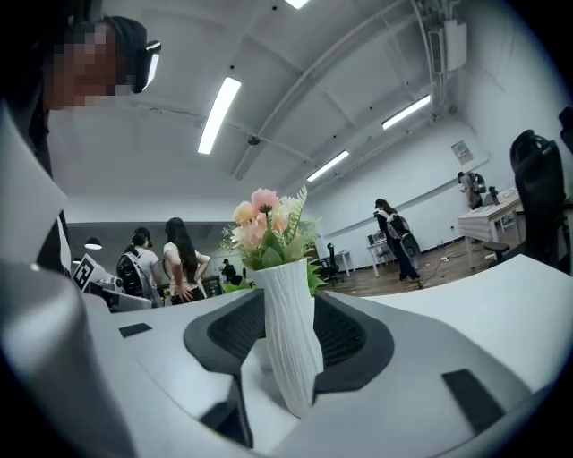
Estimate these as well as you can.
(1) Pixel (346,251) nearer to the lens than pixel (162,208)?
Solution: No
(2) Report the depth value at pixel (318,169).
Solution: 3.24m
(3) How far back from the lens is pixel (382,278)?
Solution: 2.44m
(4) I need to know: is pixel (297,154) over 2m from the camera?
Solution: Yes
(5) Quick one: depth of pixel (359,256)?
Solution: 3.92m
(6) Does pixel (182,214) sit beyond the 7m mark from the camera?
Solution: No
